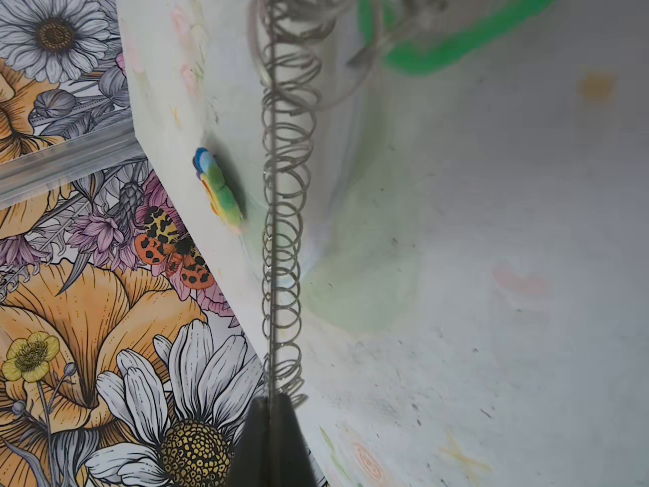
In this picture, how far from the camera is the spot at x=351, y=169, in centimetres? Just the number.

15.7

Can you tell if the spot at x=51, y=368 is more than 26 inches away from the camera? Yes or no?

No

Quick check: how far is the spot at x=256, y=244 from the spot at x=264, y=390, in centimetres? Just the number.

30.4

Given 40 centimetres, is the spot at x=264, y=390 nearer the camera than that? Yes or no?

No

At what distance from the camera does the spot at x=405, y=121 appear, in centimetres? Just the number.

12.5

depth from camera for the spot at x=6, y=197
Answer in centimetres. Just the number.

41.3

